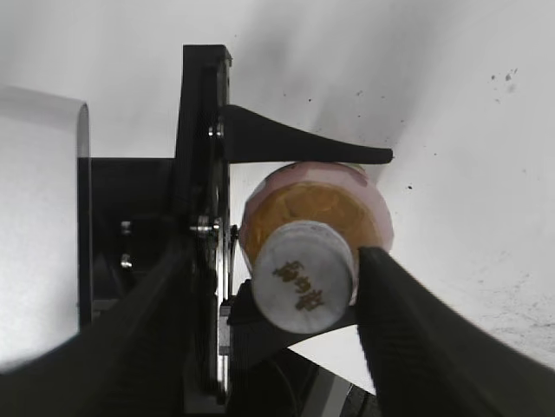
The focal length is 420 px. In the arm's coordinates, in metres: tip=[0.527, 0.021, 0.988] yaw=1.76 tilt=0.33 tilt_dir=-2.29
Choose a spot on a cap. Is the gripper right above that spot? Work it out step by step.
Cap: pixel (304, 276)
Spot straight below the gripper: (275, 281)
Gap right in the picture ≈ 0.009 m
Gap up in the picture ≈ 0.003 m
Picture right, in the arm's axes = (cos(yaw), sin(yaw)) = (cos(1.76), sin(1.76)) = (-0.188, 0.982)
Picture up, in the arm's axes = (-sin(yaw), cos(yaw)) = (-0.982, -0.188)
Move = gap right · picture right + gap up · picture up = 0.009 · (-0.188, 0.982) + 0.003 · (-0.982, -0.188) = (-0.005, 0.008) m
Goal = tip + move = (0.527, 0.021) + (-0.005, 0.008) = (0.522, 0.029) m
Distance to move = √((-0.005)² + 0.008²) = 0.009 m
Lined up (within 0.02 m)? 0.009 < 0.02, so yes
